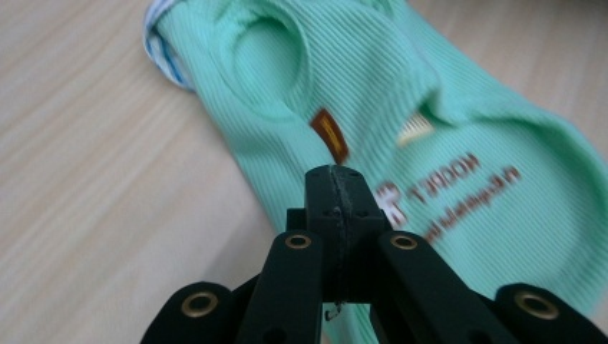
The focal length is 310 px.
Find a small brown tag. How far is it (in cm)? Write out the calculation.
Position in the image: (323, 125)
Opposite edges: (317, 114), (346, 157)
Apparent size = √((346 − 317)² + (157 − 114)²) = 52 px
Real size ≈ 2.8 cm
Distance from the camera = focal length × real size ÷ apparent size = 310 × 2.8 ÷ 52 = 16.7 cm
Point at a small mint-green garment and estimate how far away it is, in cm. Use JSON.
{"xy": [492, 185], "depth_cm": 15.9}
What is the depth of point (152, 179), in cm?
15.7
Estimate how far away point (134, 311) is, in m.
0.135
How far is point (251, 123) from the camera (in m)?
0.157
